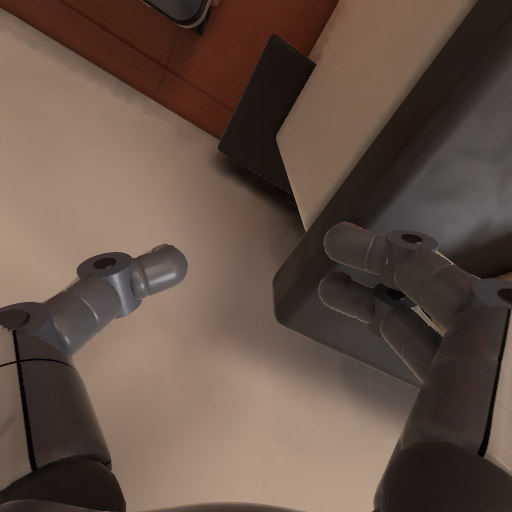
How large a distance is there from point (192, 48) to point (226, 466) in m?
0.987

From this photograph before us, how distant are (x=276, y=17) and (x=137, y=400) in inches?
38.19

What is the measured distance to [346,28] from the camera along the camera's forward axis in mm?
416

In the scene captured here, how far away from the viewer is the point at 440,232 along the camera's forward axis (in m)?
0.132

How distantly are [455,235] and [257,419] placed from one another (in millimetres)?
175

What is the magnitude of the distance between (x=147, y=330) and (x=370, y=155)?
0.193 meters

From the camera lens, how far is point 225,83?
2.810 ft

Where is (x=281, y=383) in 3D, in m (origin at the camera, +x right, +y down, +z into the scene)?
(0.022, 0.111, 0.245)

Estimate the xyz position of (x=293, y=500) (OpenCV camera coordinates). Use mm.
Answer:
(23, 152, 175)

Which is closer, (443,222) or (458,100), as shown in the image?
(458,100)

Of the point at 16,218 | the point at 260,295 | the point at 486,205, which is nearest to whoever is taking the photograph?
the point at 486,205

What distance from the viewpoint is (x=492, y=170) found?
0.117 m

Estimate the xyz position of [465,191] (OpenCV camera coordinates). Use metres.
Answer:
(0.091, -0.028, 0.122)

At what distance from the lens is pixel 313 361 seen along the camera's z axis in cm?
29.2

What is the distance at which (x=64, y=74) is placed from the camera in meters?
0.610

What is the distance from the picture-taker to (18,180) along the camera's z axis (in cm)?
27.2

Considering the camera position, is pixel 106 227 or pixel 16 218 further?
pixel 106 227

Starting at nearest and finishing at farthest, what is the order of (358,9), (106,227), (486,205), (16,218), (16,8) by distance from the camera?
(486,205)
(16,218)
(106,227)
(358,9)
(16,8)

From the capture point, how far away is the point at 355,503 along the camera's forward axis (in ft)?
0.640

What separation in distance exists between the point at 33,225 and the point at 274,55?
1.681ft

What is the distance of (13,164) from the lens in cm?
28.6

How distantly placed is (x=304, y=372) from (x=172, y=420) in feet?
0.455

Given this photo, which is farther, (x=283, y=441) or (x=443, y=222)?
(x=283, y=441)
